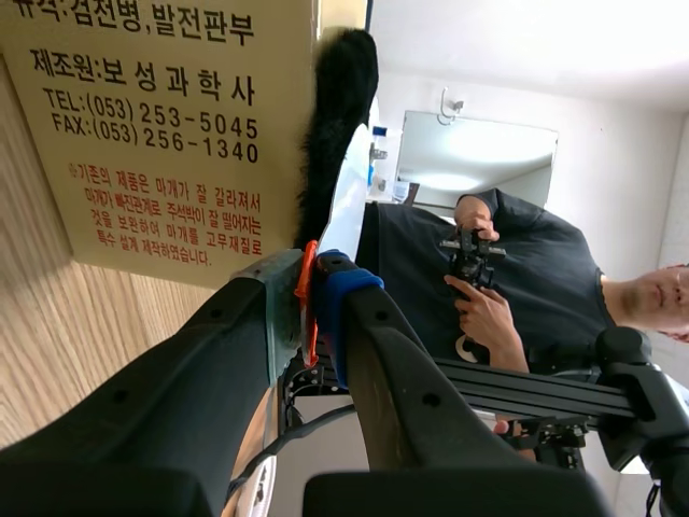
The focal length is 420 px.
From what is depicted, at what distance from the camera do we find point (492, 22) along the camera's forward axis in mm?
1960

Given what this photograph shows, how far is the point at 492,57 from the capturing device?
2.27 metres

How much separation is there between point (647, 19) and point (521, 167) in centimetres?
115.1

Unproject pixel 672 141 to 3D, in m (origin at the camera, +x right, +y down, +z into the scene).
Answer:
(1.898, -0.675, 2.452)

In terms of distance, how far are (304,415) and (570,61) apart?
223.1 centimetres

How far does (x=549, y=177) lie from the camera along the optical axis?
2.58 m

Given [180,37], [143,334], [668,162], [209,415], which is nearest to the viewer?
[209,415]

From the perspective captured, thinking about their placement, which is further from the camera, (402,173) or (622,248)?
(402,173)

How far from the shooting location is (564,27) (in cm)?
187.9

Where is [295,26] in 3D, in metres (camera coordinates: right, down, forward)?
(-0.015, -0.063, 0.114)

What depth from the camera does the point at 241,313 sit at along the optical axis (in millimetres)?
89

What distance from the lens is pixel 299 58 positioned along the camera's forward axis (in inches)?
4.68

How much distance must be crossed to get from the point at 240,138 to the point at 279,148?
13mm

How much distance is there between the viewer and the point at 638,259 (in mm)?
2500

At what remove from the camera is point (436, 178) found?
2.95m

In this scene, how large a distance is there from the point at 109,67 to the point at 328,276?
96mm

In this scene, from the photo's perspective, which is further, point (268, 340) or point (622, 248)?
point (622, 248)
